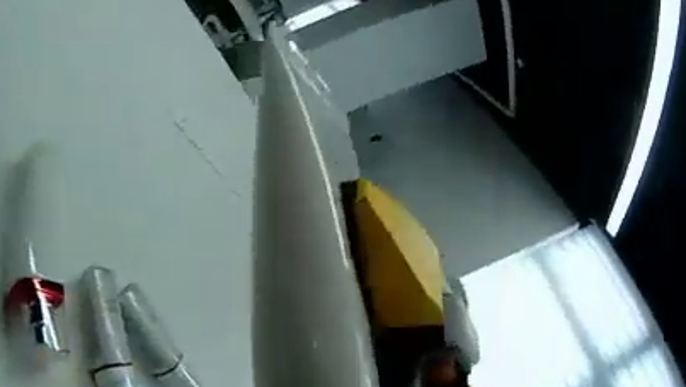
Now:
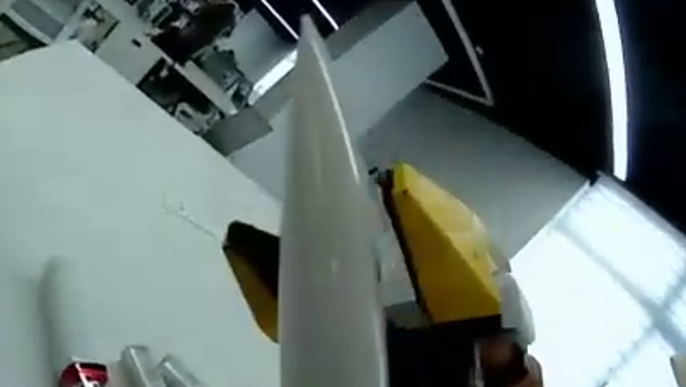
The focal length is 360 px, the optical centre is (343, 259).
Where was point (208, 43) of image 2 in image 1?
out of view
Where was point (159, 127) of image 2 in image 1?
[184, 33]
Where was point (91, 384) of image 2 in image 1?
[47, 307]
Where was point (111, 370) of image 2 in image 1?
[68, 292]
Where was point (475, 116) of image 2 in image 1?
[491, 123]
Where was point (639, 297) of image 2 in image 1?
[588, 349]
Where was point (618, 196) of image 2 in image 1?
[601, 249]
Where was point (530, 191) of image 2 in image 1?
[521, 216]
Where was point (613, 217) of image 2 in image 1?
[591, 266]
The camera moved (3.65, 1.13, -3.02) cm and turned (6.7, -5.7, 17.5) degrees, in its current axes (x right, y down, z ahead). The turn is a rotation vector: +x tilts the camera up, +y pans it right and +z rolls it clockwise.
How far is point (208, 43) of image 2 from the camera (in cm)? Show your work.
In image 1: out of view, so can't triangulate
Estimated depth ≈ 302.9 cm
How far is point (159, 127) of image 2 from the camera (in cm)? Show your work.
In image 1: (184, 33)
Lens distortion: too large to triangulate
Estimated depth ≈ 83.9 cm
